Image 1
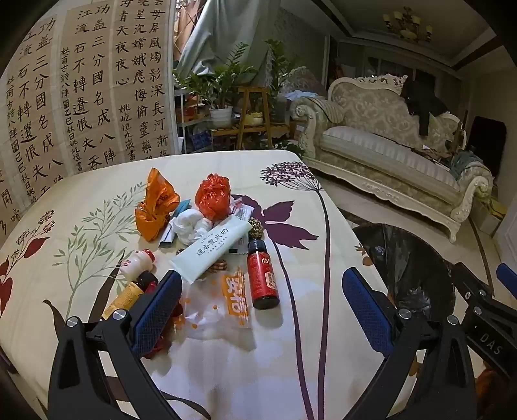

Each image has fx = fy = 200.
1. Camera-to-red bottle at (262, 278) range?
roughly 170 mm
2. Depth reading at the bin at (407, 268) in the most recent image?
roughly 355 mm
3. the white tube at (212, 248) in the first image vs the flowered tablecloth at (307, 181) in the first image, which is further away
the flowered tablecloth
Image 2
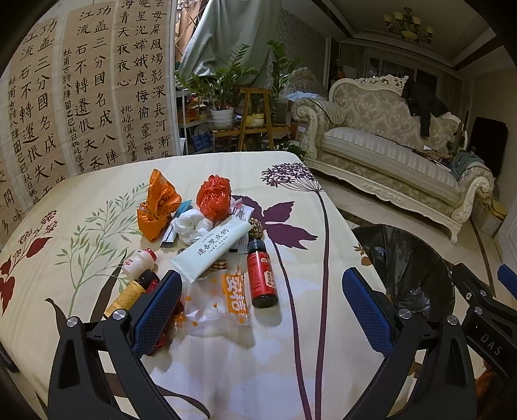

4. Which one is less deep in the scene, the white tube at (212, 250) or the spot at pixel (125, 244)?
the white tube at (212, 250)
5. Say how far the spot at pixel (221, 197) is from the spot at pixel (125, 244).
roughly 150 mm
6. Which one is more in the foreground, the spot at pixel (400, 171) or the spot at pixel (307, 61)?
the spot at pixel (400, 171)
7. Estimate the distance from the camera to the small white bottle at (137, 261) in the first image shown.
roughly 172 mm
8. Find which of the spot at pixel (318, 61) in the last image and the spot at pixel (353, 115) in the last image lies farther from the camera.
the spot at pixel (318, 61) in the last image
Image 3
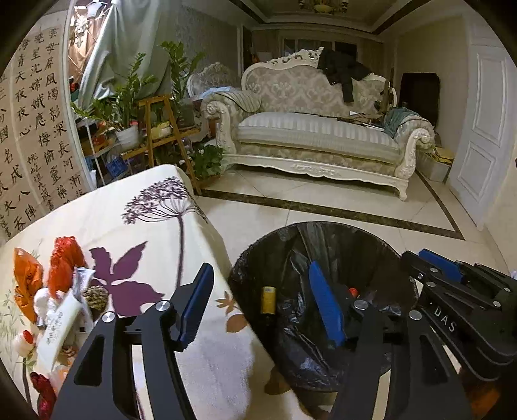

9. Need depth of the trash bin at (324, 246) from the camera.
roughly 335 mm
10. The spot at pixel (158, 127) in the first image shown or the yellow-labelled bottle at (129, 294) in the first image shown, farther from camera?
the spot at pixel (158, 127) in the first image shown
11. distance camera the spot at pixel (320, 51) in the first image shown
roughly 3221 mm
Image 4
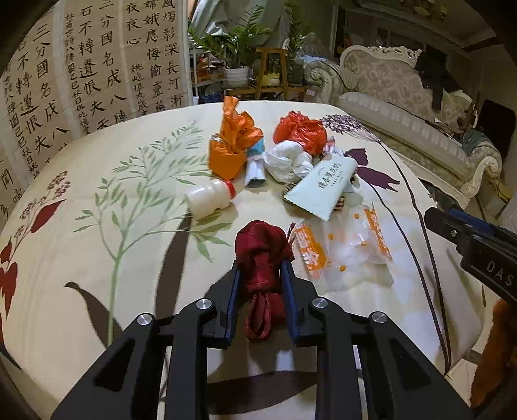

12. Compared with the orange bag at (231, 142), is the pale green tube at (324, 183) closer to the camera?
yes
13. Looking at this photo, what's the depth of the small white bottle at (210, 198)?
roughly 153 mm
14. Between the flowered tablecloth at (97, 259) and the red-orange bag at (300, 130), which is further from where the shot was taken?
the red-orange bag
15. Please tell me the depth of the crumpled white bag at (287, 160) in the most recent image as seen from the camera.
roughly 175 mm
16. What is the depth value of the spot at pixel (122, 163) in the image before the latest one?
roughly 1170 mm
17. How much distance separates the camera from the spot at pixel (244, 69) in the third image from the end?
roughly 1100 mm
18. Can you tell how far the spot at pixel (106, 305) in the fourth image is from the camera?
roughly 103 mm
